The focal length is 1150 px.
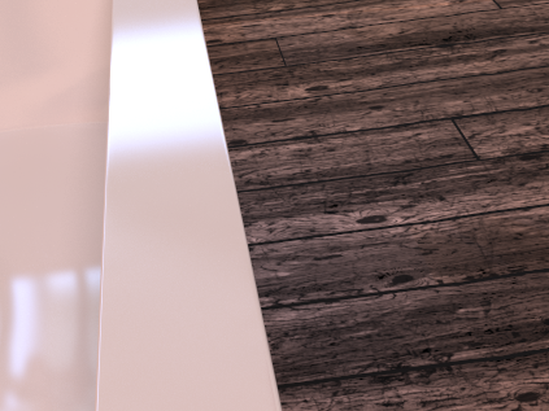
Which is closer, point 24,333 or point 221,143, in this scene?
point 221,143

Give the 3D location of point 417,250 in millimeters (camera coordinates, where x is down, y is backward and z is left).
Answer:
(78, -2014, -248)

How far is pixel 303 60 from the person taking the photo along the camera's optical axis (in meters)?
2.84

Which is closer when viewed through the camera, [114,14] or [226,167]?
[226,167]

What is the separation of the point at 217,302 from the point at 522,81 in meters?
2.01

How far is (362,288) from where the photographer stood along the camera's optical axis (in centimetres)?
193

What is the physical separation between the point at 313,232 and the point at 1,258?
0.72 meters

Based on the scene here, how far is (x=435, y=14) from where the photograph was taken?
120 inches

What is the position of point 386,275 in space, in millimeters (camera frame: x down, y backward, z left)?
(117, -1955, -188)

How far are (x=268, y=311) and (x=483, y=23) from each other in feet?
4.44

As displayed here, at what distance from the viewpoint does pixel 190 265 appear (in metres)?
0.76

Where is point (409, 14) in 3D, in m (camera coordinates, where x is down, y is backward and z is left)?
(-0.51, -3.06, -0.36)

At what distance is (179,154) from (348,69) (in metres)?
1.90

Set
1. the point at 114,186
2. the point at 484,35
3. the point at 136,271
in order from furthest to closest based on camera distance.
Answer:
the point at 484,35
the point at 114,186
the point at 136,271

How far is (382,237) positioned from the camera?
6.77ft

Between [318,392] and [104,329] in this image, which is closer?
[104,329]

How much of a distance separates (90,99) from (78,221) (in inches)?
13.9

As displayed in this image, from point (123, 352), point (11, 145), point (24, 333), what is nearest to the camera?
point (123, 352)

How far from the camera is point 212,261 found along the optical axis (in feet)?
2.50

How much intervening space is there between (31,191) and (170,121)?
78cm

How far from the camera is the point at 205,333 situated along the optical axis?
693mm

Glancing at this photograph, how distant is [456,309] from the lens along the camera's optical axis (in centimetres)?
185

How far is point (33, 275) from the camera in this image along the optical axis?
149cm
